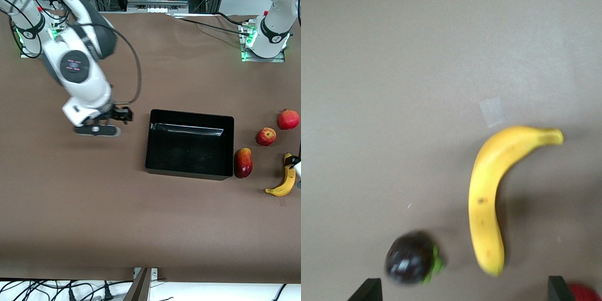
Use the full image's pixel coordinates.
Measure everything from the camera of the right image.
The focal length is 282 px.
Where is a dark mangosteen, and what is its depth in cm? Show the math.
Position in the image: (412, 258)
Edge pixels: (392, 279), (433, 241)
Span in the image = √((433 − 392)² + (279 − 241)²) = 56 px
Real span ≈ 6.7 cm
Distance from the camera = focal length × real span / span in the image = 282 × 6.7 / 56 = 33.7 cm
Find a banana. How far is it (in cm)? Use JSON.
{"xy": [489, 196], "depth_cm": 30.8}
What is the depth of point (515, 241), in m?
0.356
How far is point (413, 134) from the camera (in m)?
0.342
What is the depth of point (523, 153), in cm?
29.8
